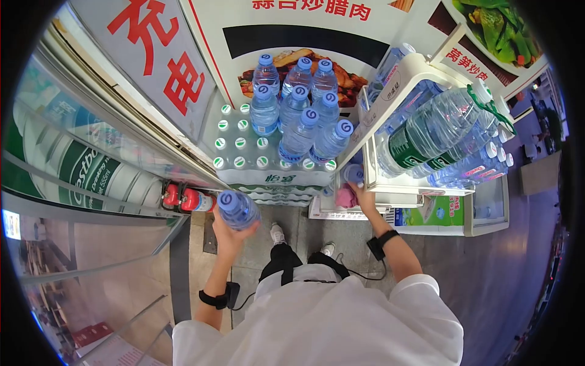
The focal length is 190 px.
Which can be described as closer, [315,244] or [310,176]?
[310,176]

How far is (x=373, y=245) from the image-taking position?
1.513 ft

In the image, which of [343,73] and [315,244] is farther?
[315,244]

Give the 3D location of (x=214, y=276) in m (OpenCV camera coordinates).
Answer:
(-0.159, 0.199, 0.348)

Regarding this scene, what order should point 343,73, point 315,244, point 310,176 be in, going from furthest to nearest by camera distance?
1. point 315,244
2. point 310,176
3. point 343,73

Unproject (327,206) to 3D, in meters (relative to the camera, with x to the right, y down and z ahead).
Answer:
(0.217, 0.124, 1.007)

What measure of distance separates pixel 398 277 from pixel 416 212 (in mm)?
772

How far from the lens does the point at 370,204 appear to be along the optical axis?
1.674 ft

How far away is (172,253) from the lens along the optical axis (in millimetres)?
1360

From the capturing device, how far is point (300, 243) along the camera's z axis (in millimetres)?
1410

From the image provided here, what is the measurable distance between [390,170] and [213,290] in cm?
50.6

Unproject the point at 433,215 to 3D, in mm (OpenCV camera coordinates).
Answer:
(766, 163, 756)

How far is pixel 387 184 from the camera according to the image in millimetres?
414

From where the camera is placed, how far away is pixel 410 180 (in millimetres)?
420

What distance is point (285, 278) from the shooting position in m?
0.437

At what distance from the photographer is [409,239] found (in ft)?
4.740

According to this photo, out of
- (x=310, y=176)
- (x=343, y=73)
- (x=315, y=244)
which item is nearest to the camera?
(x=343, y=73)

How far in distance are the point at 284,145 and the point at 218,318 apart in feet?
1.446

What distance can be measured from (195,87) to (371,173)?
47.6 cm

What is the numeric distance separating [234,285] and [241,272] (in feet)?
3.529

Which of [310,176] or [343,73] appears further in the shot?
[310,176]

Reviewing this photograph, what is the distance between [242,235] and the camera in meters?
0.363

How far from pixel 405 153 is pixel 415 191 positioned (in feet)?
0.646
